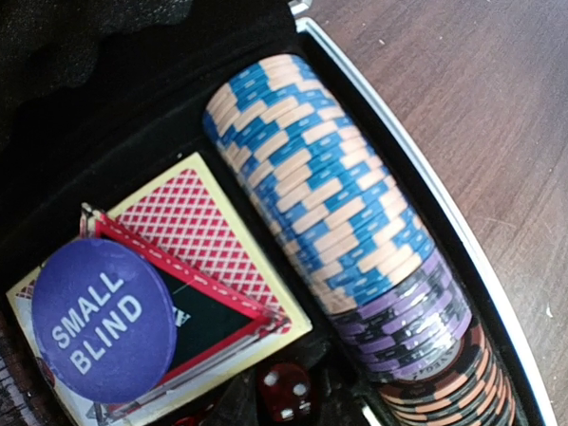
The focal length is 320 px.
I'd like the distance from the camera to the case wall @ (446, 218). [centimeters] 9.0
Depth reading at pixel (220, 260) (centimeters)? 9.0
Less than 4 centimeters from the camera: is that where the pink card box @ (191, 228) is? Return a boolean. false
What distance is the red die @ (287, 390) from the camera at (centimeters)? 8.9
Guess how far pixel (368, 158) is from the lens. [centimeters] 8.1
